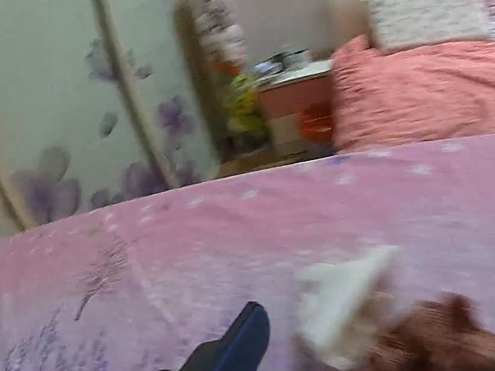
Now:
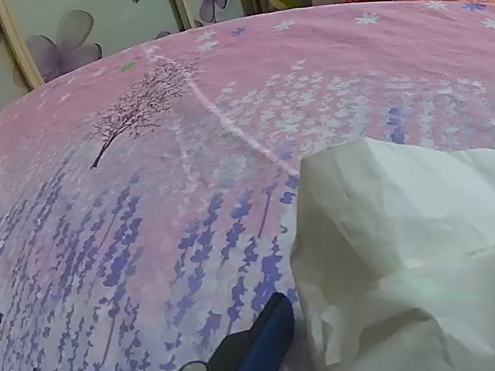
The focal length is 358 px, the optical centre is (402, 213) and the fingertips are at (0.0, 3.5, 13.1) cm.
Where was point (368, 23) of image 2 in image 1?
[250, 198]
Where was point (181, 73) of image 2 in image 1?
[128, 248]
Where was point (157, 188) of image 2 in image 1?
[115, 341]
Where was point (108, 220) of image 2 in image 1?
[88, 360]
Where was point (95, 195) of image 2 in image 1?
[79, 341]
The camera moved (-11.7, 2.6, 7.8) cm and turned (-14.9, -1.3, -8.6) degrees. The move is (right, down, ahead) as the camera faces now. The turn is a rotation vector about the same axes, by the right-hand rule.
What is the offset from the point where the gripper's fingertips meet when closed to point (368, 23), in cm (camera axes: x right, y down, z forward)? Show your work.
Match in image 1: (250, 198)
Lens distortion: too large to triangulate
Depth by eye ≈ 26.7 cm
Right of the camera ≈ -2.8 cm
Down from the camera ≈ -15.8 cm
Offset = (right, down, depth) - fingertips = (-2.8, -15.8, 26.7) - (0.0, 3.5, 13.1) = (-2.8, -19.3, 13.6) cm
Would the fingertips close on that exact spot? no
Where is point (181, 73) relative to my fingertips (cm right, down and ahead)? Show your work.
Match in image 1: (128, 248)
Lens distortion: too large to triangulate
Depth by eye ≈ 23.7 cm
Right of the camera ≈ -18.2 cm
Down from the camera ≈ -11.5 cm
Offset = (right, down, depth) - fingertips = (-18.2, -11.5, 23.7) - (0.0, 3.5, 13.1) = (-18.2, -15.0, 10.6) cm
Would the fingertips close on that exact spot? no
